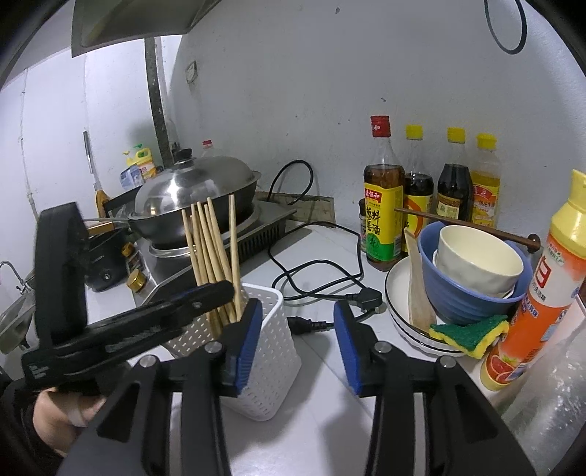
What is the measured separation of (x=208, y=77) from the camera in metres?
0.620

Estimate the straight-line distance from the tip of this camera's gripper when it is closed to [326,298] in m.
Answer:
0.233

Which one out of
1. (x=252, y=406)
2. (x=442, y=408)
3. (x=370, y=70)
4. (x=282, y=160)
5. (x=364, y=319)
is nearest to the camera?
(x=442, y=408)

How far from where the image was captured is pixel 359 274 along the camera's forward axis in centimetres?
37.1

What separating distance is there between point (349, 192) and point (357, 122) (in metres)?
0.168

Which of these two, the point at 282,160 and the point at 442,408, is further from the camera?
the point at 282,160

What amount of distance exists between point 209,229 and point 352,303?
23.0 cm

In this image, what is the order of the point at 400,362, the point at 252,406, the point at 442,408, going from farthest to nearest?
1. the point at 252,406
2. the point at 400,362
3. the point at 442,408

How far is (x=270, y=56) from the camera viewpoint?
1.438 ft

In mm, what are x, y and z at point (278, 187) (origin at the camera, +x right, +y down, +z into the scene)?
(-54, -173, 660)

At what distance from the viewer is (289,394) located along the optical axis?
0.709ft

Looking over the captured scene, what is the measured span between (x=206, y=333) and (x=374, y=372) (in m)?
0.210

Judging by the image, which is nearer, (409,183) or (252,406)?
(252,406)

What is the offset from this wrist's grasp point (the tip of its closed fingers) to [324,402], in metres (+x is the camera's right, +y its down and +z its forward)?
(0.029, 0.136, 0.071)

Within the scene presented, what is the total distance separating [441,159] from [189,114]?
0.987 meters

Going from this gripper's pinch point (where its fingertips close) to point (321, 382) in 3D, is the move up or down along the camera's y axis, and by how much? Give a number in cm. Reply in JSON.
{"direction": "down", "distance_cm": 12.3}

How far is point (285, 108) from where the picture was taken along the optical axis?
1.654ft

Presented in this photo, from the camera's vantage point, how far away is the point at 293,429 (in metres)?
0.176

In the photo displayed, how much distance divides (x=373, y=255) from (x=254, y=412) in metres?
0.314

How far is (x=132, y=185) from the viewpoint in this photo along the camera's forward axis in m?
0.844

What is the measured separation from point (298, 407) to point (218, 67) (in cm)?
92.1

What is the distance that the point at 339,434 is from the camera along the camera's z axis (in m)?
0.164

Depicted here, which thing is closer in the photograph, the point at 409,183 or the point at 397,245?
the point at 409,183

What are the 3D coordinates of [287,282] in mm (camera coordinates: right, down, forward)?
(-16, 68, 405)

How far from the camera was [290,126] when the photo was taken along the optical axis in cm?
52.2

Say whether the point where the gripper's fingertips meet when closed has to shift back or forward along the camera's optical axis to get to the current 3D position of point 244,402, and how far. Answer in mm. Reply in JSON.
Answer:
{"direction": "forward", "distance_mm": 31}

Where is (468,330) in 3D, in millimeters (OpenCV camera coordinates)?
(170, 85, 161)
